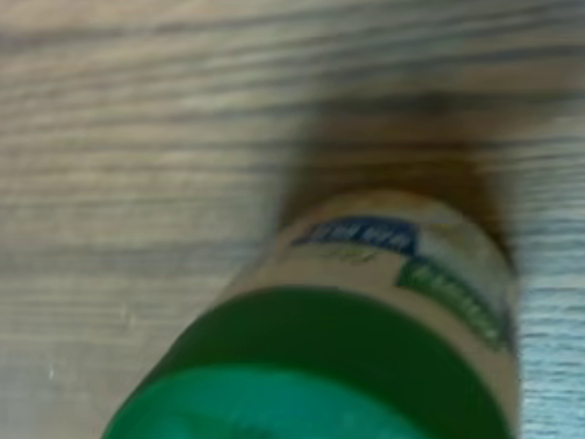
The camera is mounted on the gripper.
What's farther from the viewpoint: the point at (346, 177) or the point at (63, 162)? Reply in plain English.

The point at (63, 162) is further away.

From this vantage point, how far off is the point at (446, 82)? Measure in metres. Reply in plain English.

The camera is 0.145 m from the point at (446, 82).

Report the depth value at the point at (35, 311). Measure in metres. Reply in plain English.

Its depth is about 0.208 m.

The point at (370, 263) and the point at (63, 162): distance? Measure in metres. Reply in plain English.

I'd say 0.116 m.

Guess how far the point at (370, 263) is from the lens. Measure in metres. Reply in plain English.

0.102 m from the camera.

Please tell me the depth of the point at (494, 136) as seen from the camera. Measure in metres. Reply in plain English.

I'd estimate 0.145 m.

Kindly provide the distance between the point at (113, 195) and the point at (35, 311). Measure in metres. Reply in plain English.

Somewhere around 0.055 m.

